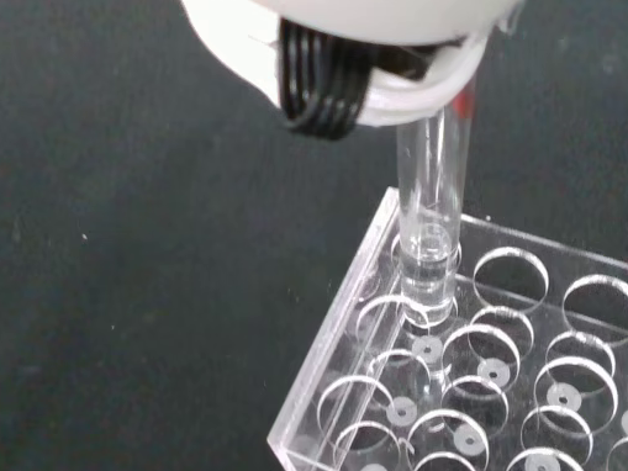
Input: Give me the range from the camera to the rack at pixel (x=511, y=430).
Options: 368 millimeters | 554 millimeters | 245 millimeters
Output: 245 millimeters
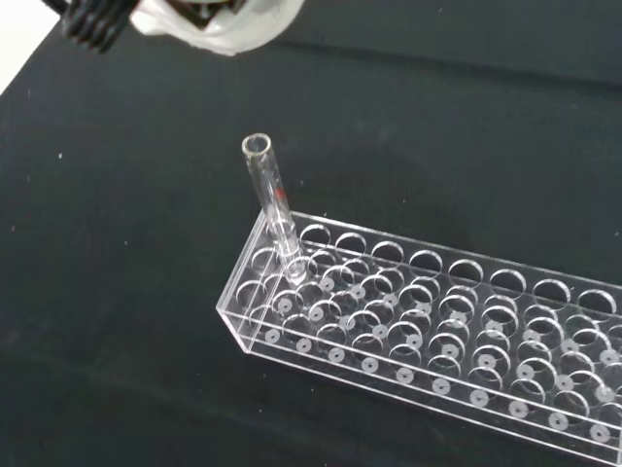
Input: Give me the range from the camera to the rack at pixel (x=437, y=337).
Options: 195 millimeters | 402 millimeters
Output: 402 millimeters
